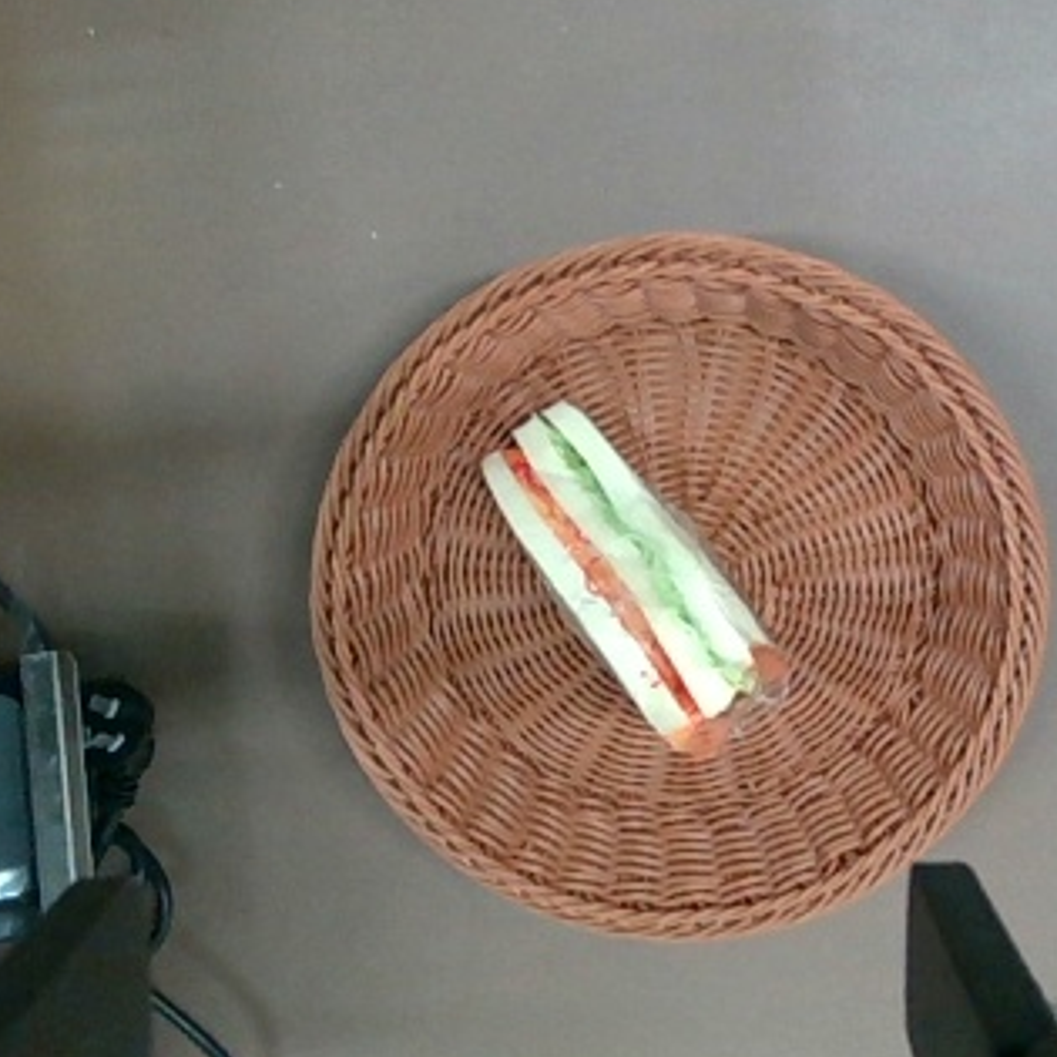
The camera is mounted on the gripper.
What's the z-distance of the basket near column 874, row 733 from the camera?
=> Approximately 22.5 inches
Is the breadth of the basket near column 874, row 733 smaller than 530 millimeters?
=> Yes
